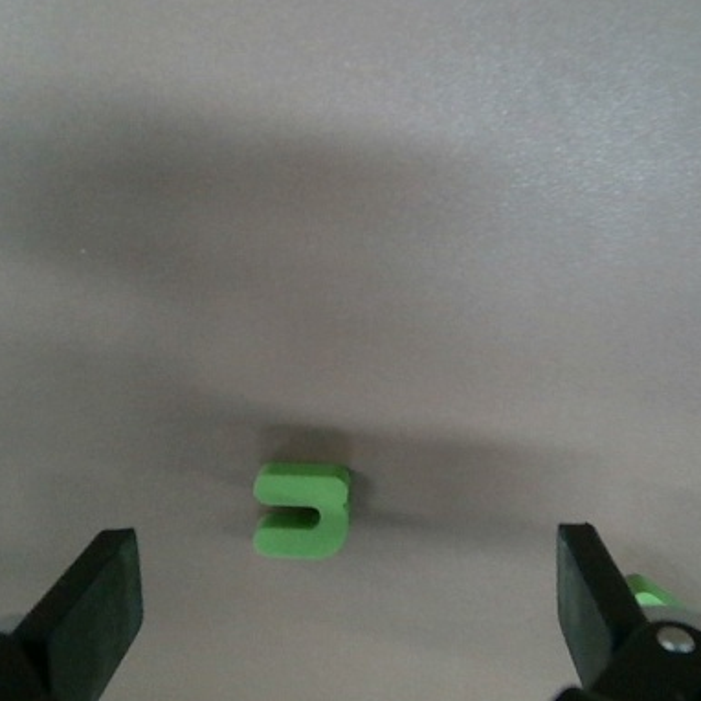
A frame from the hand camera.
the green letter seen at (303, 511) lateral side:
left
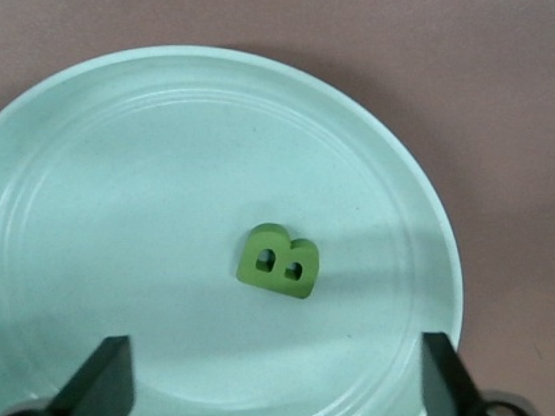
the pale green plate seen at (44, 196) lateral side:
left
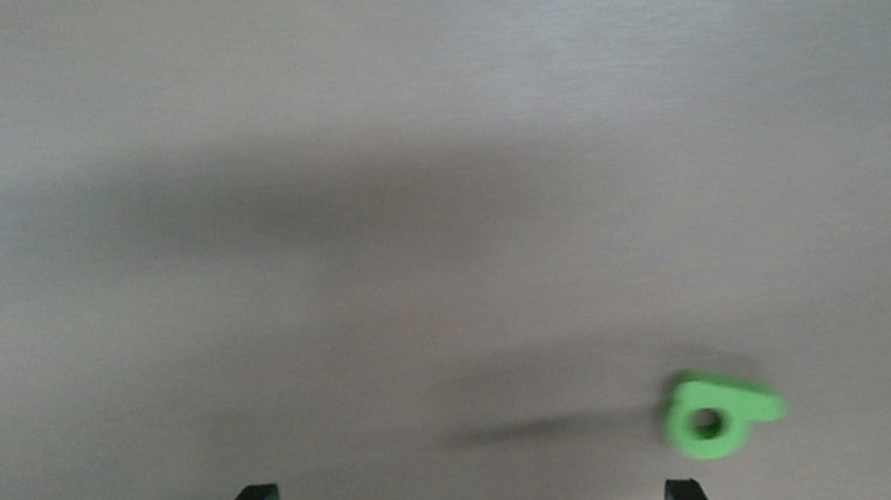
the green letter seen at (716, 416) lateral side:
right
